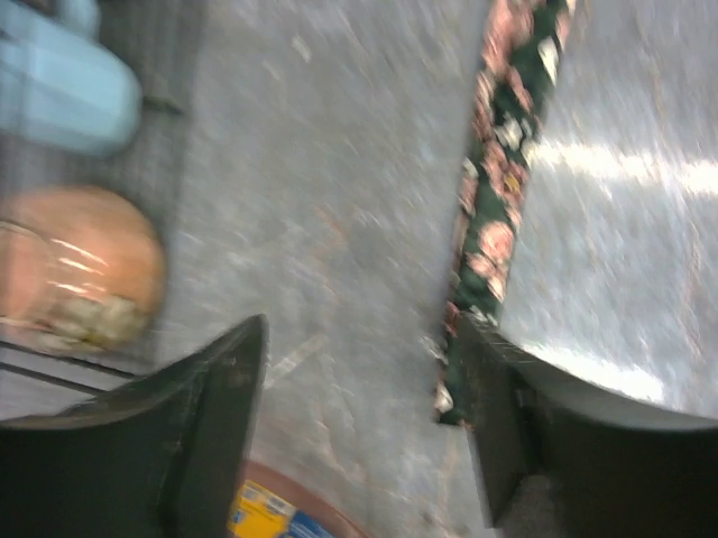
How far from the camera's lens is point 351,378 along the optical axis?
0.329m

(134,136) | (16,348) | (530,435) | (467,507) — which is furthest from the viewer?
(16,348)

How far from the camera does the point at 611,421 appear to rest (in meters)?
0.062

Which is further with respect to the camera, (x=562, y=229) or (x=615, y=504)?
(x=562, y=229)

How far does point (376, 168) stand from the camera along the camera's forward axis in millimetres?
314

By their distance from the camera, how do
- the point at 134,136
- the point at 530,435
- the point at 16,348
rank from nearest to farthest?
the point at 530,435 → the point at 134,136 → the point at 16,348

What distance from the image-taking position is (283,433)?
342mm

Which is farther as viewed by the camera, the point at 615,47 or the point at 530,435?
the point at 615,47

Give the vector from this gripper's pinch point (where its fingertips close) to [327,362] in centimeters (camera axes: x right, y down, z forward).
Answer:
(-2.7, 5.1, 18.2)

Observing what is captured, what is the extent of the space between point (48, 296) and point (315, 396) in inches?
7.55

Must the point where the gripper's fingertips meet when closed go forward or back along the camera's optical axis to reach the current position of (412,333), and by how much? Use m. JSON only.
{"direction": "forward", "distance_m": 0.168}

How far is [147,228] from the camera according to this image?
330 mm

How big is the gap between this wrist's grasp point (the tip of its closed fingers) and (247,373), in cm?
4.1

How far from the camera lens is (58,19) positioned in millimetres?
289

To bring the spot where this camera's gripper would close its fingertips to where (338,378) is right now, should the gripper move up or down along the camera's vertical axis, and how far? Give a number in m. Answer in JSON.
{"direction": "down", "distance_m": 0.062}

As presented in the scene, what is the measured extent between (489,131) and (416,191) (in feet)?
0.205

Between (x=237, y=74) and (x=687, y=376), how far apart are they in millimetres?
378

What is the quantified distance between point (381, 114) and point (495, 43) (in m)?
0.088

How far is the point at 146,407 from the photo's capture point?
0.075 metres

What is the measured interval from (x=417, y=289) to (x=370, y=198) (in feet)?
0.240

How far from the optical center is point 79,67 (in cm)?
28.9

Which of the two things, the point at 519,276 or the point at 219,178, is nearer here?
the point at 519,276

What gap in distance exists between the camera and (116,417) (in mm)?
68

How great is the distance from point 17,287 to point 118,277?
5.7cm

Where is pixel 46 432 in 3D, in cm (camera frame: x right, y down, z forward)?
(-3.5, 1.8, 4.8)

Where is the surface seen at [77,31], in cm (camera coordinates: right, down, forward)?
(-20.0, -16.6, 30.3)

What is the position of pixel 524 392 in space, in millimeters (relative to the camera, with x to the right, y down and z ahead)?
(31, 24, 85)
